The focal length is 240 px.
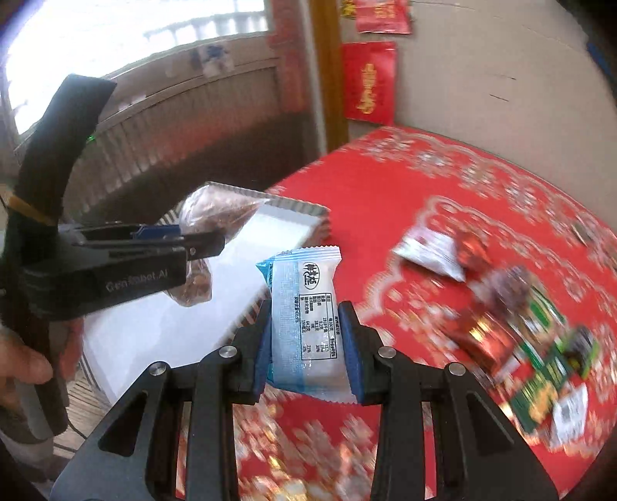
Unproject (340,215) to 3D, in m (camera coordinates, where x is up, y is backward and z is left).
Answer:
(0.049, -0.312, -0.046)

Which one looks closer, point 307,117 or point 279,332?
point 279,332

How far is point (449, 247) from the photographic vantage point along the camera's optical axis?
0.23m

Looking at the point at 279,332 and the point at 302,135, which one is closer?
the point at 279,332

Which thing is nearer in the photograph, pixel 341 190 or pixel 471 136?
pixel 341 190

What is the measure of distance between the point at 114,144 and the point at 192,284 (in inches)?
14.96

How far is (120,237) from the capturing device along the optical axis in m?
0.14

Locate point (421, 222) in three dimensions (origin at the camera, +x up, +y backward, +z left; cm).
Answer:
(3.9, -28.6, -15.3)

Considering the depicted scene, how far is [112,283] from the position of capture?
0.07m

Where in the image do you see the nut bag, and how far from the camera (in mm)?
[215,219], 162 mm

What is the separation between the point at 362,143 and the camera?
1.561 feet

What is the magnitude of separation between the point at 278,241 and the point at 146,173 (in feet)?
1.11

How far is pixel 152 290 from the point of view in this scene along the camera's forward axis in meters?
0.09

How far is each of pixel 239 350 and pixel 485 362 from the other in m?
0.19

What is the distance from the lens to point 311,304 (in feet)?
0.36

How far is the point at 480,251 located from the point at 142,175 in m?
0.56

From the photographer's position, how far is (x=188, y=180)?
464 millimetres

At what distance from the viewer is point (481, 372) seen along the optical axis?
140mm

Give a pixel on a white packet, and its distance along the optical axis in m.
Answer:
[435,250], 0.223 m
